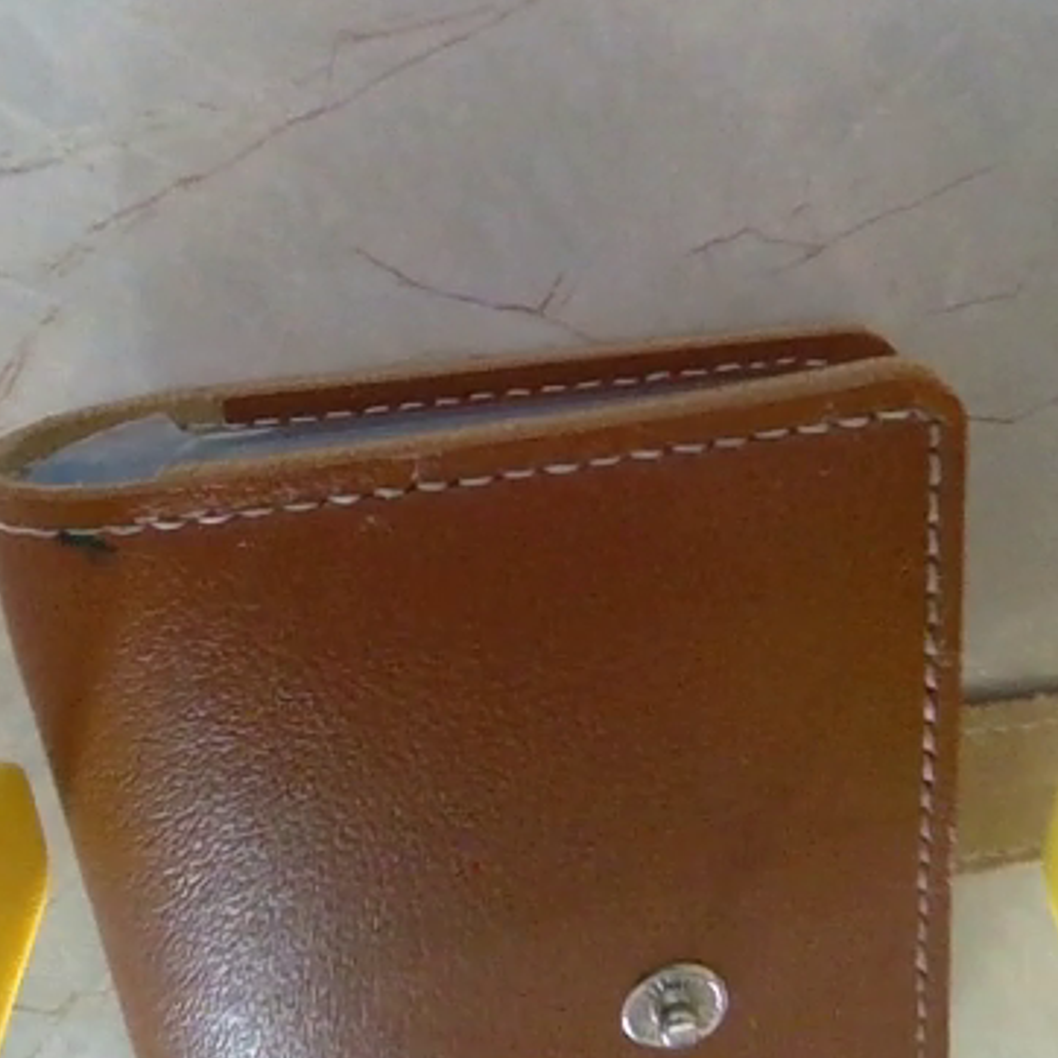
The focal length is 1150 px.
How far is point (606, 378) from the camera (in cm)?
9.8
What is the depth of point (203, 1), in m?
0.09
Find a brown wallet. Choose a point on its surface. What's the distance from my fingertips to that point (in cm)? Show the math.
Where the fingertips would meet: pixel (542, 821), depth ≈ 9.3 cm
Brown wallet: pixel (501, 705), depth ≈ 8.4 cm
Forward = object depth - fingertip depth = 8.4 - 9.3 = -0.9 cm
Right of the fingertips ≈ -0.3 cm
Down from the fingertips ≈ -1.2 cm
Total distance = √(forward² + right² + down²) = √((-0.9)² + (-0.3)² + (-1.2)²) = 1.5 cm
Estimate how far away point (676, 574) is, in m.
0.08
